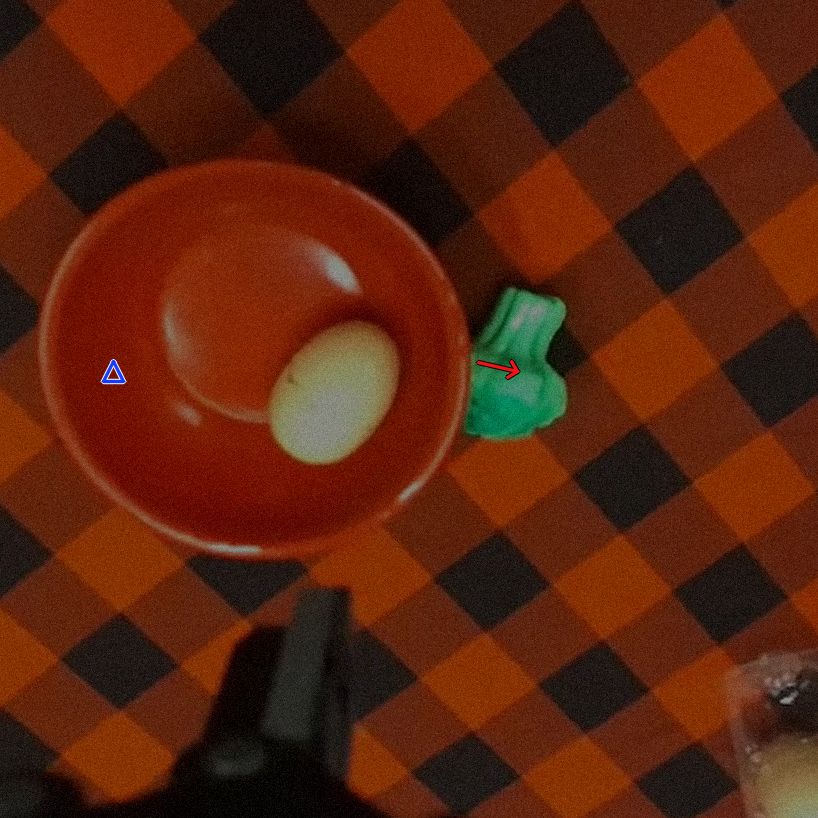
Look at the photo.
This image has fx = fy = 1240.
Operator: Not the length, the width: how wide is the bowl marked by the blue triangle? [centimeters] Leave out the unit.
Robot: 16.1
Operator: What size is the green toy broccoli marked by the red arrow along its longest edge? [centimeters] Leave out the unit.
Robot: 6.1
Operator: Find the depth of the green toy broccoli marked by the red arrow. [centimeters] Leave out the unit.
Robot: 48.7
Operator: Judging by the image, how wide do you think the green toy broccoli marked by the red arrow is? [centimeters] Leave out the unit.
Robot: 3.4
